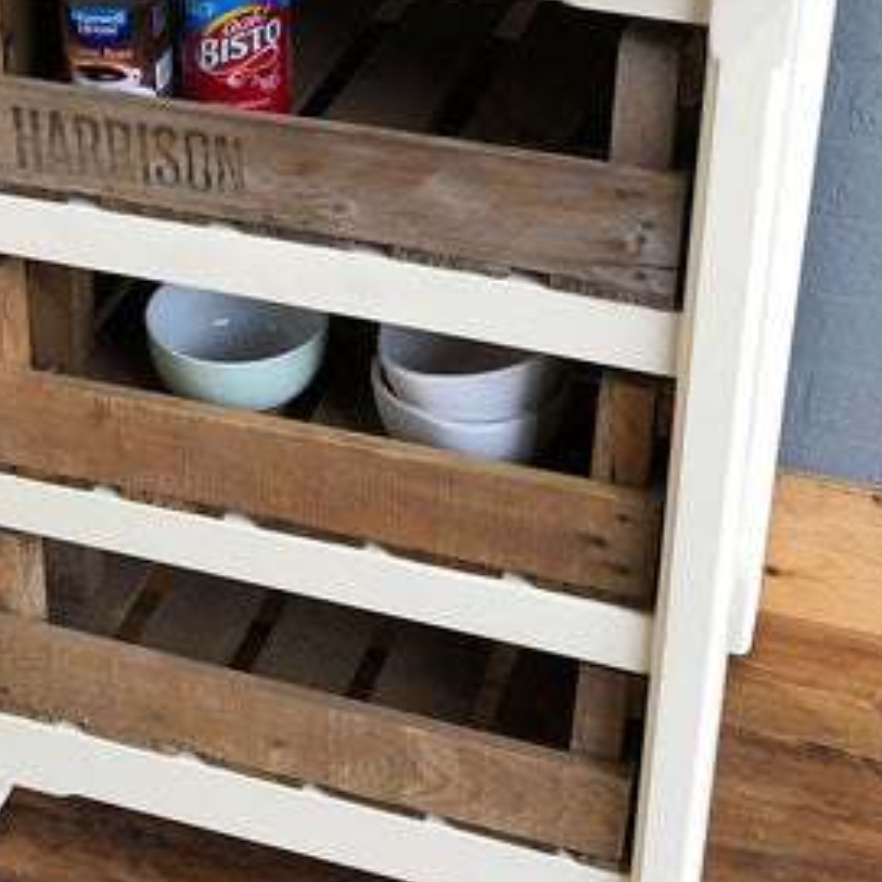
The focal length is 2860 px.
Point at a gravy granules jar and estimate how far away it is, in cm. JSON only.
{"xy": [235, 30], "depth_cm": 189.0}
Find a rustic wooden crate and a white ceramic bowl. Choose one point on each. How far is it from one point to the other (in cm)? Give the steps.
Rustic wooden crate: at (336, 437), depth ≈ 188.7 cm
White ceramic bowl: at (467, 427), depth ≈ 191.1 cm
Difference across the image ≈ 8.7 cm
Depth difference = 191.1 - 188.7 = 2.4 cm
Distance = √(difference across the image² + depth difference²) = √(8.7² + 2.4²) = 9.0 cm
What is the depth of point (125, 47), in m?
1.876
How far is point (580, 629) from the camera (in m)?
1.866
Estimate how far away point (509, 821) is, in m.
1.951
